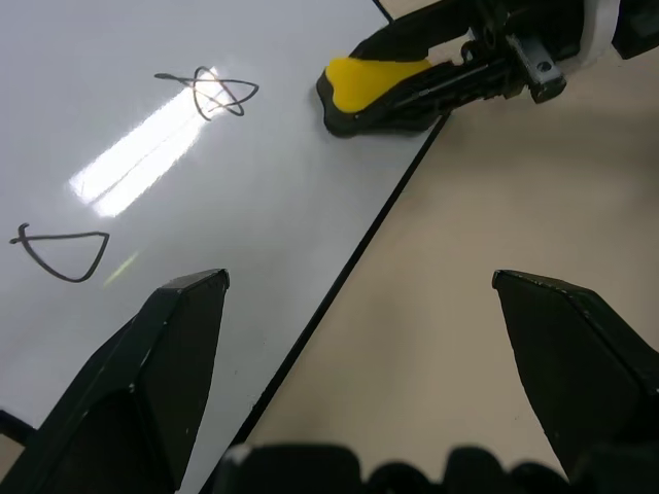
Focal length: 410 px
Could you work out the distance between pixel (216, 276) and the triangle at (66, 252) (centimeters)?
8.0 cm
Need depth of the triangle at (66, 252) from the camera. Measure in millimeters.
145 mm
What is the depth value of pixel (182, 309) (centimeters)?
7.4 cm
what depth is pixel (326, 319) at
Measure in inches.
8.1 in
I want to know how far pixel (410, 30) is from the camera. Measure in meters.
0.201 m
